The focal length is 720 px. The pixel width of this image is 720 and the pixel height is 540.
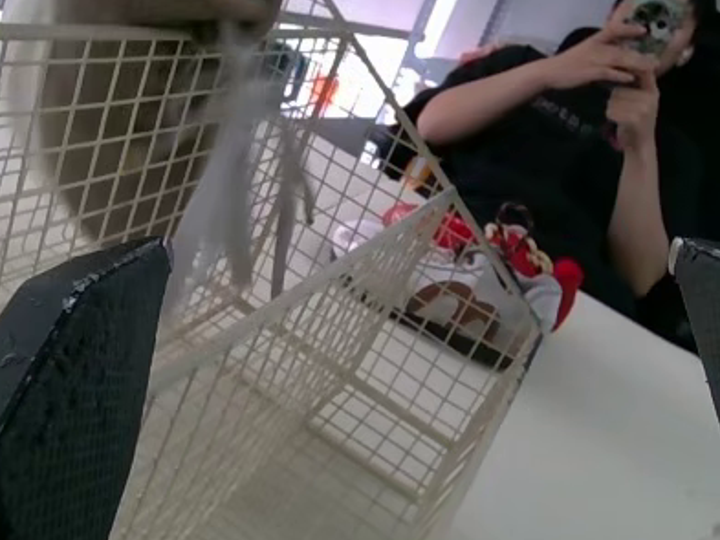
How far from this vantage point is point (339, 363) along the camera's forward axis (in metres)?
0.365

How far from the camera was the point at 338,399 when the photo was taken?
0.389 meters

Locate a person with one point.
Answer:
(572,151)

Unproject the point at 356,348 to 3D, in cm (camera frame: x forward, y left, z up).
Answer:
(37.6, 0.2, -3.9)

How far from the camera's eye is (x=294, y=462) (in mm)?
340

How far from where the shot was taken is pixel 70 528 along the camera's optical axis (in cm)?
7.0

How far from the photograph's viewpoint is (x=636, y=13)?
103.1 cm

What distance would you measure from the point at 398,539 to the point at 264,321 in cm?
18.4

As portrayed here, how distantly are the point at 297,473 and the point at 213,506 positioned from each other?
0.163 ft

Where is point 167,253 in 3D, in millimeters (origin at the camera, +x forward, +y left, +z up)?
(99, 27, 2)

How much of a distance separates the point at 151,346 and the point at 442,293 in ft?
1.232

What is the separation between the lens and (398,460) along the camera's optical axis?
36.7cm

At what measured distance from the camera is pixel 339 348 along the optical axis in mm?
354

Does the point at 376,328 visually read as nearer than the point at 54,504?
No

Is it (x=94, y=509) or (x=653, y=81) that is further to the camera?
(x=653, y=81)

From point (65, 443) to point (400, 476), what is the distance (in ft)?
1.003

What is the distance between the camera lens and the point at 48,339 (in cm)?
6.6
